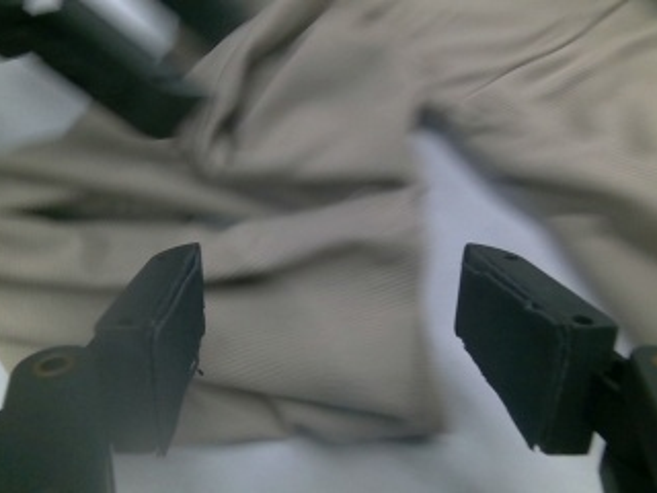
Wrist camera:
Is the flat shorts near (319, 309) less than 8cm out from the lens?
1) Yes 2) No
2)
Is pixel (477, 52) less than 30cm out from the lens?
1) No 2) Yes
2)
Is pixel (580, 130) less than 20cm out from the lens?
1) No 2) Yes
2)
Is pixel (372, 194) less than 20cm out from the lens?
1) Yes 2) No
1)
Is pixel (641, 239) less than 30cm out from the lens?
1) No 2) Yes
2)
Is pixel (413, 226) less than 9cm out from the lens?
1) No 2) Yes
1)
